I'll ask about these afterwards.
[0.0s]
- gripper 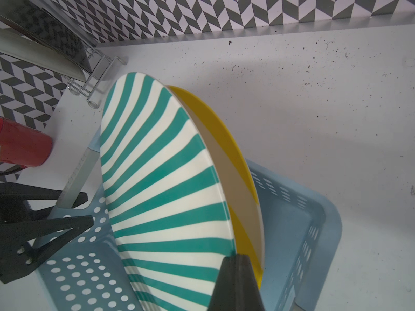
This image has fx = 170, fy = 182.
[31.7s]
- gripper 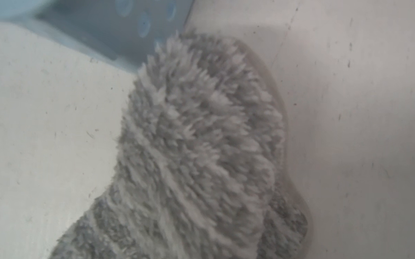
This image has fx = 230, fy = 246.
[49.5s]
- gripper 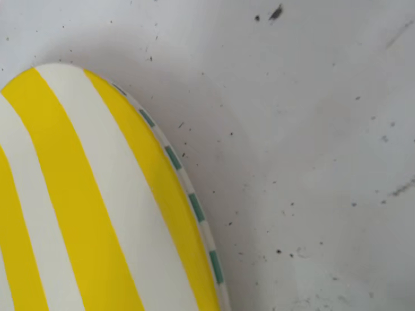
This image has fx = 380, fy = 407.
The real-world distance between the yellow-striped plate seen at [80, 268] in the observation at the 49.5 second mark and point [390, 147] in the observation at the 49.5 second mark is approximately 115 millimeters.
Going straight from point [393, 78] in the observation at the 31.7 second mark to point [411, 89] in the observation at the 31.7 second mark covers 9 millimeters.
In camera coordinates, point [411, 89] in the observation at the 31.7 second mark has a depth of 117 millimeters.
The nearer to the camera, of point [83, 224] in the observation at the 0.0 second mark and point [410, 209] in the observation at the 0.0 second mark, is point [410, 209] in the observation at the 0.0 second mark.
